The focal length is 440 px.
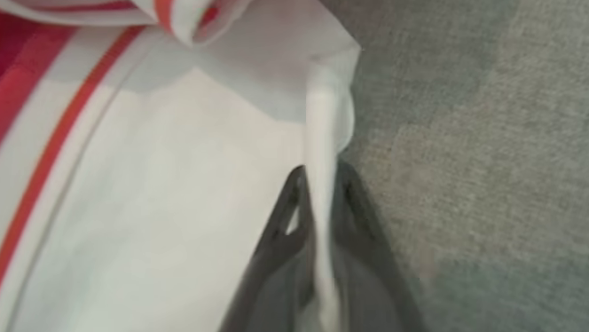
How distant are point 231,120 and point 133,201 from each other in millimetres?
30

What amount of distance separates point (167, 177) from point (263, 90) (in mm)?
30

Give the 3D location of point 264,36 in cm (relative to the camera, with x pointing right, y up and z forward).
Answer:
(-0.7, 3.1, 10.4)

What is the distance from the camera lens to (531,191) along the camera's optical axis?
0.083 meters

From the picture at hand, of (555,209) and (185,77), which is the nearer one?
(555,209)

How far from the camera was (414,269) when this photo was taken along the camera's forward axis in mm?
85

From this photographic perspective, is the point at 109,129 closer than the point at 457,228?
No

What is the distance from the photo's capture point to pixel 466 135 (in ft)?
0.290

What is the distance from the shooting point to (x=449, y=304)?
82 mm

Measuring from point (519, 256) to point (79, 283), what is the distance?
0.306ft

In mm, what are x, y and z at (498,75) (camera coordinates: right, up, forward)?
(43, 19, 90)

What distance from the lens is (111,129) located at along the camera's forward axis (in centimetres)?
10.7

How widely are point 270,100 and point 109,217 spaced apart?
0.046m

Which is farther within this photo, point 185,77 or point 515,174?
point 185,77

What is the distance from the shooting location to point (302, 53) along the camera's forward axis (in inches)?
3.97

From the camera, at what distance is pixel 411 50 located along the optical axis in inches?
3.81

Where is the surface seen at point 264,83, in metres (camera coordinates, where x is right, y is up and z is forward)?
(-0.007, 0.020, 0.102)

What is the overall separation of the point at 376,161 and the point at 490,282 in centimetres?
3.2

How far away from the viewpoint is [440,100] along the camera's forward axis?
92 mm

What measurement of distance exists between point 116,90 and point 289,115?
0.045 m

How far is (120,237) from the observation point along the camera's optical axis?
0.334 feet
